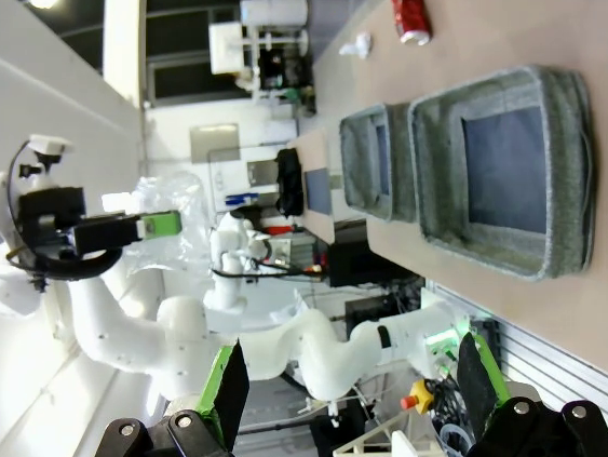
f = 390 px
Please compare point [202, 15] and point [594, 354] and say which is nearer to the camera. Point [594, 354]
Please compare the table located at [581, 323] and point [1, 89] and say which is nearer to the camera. The table located at [581, 323]
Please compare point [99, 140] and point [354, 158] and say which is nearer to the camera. Point [354, 158]
